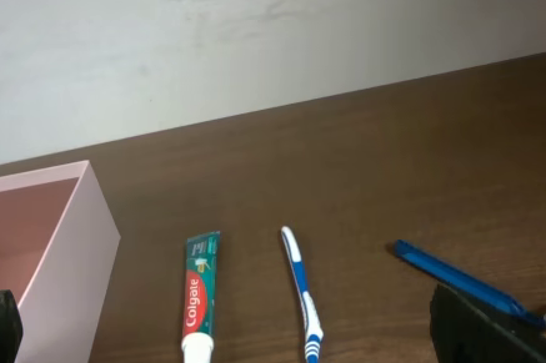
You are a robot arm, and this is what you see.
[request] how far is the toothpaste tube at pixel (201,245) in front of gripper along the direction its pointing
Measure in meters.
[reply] 0.225 m ahead.
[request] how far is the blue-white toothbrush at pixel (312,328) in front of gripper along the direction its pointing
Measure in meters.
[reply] 0.123 m ahead.
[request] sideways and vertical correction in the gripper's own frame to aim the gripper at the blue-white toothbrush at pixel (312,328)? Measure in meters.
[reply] You'd move 0.064 m to the right and 0.136 m down.
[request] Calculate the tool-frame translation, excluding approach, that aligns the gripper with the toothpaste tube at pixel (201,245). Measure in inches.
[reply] To line the gripper up with the toothpaste tube at pixel (201,245) in its own frame, it should move 0.5 in to the left and 5.7 in down.
